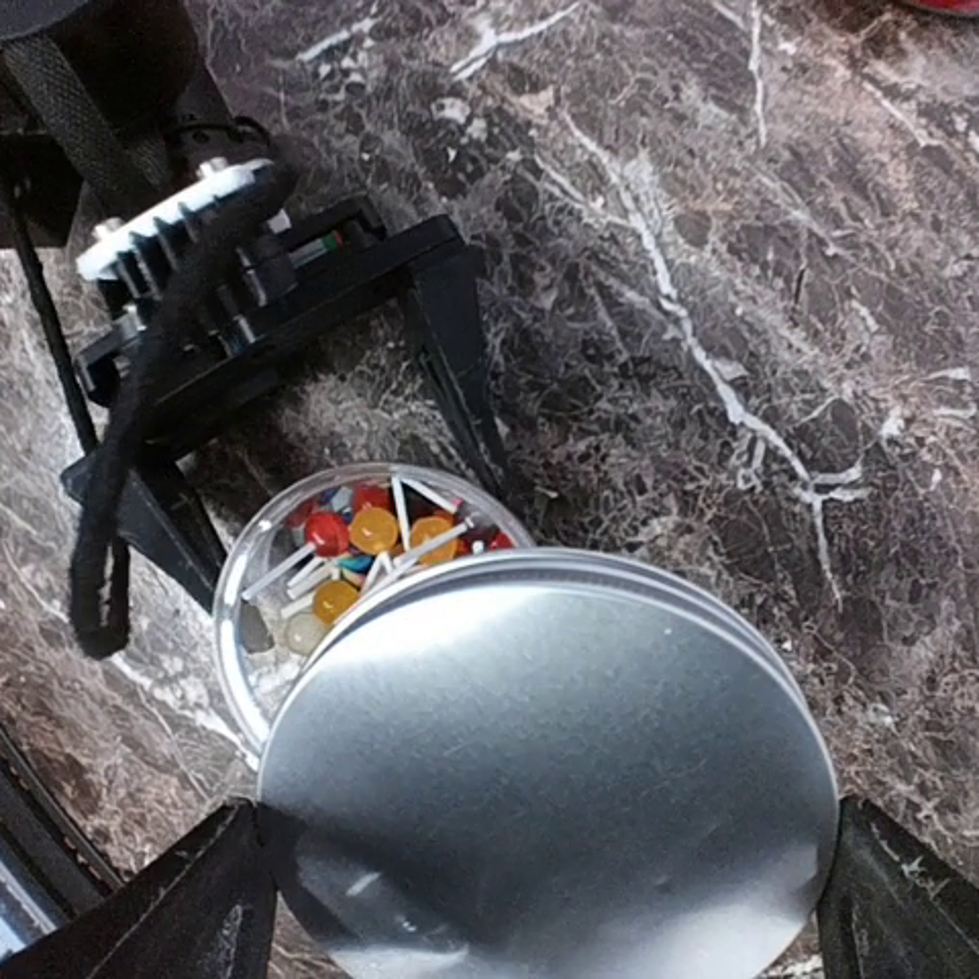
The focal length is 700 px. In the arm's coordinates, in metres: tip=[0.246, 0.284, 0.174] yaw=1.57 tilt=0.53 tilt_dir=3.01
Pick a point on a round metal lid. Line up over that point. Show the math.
Round metal lid: at (549, 765)
Where the gripper would land: (544, 845)
Offset right in the picture ≈ 0.000 m
Offset up in the picture ≈ 0.016 m
Picture right, in the arm's axes = (cos(yaw), sin(yaw)) = (cos(1.57), sin(1.57)) = (0.001, 1.000)
Picture up, in the arm's axes = (-sin(yaw), cos(yaw)) = (-1.000, 0.001)
Move = offset right × picture right + offset up × picture up = 0.000 × (0.001, 1.000) + 0.016 × (-1.000, 0.001) = (-0.016, 0.000) m
Target = tip + move = (0.246, 0.284) + (-0.016, 0.000) = (0.230, 0.284) m
Length of the move = √((-0.016)² + 0.000²) = 0.016 m
Already lined up (within 0.02 m)? 0.016 < 0.02, so yes
